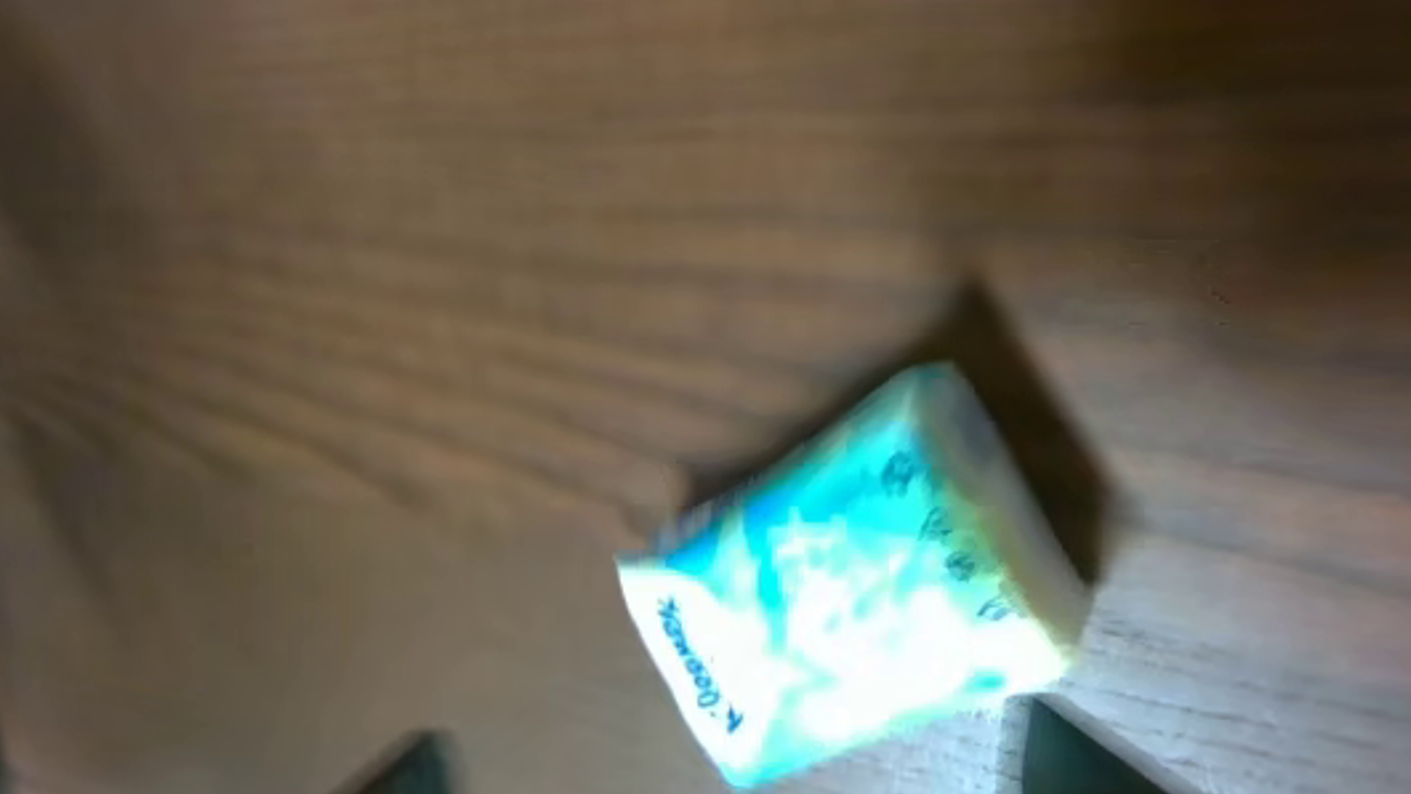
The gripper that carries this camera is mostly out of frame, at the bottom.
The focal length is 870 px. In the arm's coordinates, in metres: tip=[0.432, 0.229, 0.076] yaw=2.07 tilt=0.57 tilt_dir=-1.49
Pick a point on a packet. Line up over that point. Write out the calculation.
Packet: pixel (858, 598)
Going straight down, the gripper lands at: (870, 634)
Gap right in the picture ≈ -0.002 m
Gap up in the picture ≈ 0.005 m
Picture right, in the arm's axes = (cos(yaw), sin(yaw)) = (cos(2.07), sin(2.07)) = (-0.479, 0.878)
Picture up, in the arm's axes = (-sin(yaw), cos(yaw)) = (-0.878, -0.479)
Move = gap right × picture right + gap up × picture up = -0.002 × (-0.479, 0.878) + 0.005 × (-0.878, -0.479) = (-0.003, -0.004) m
Goal = tip + move = (0.432, 0.229) + (-0.003, -0.004) = (0.429, 0.225) m
Length of the move = √((-0.003)² + (-0.004)²) = 0.005 m
Lined up to begin with (within 0.02 m)? 0.005 < 0.02, so yes
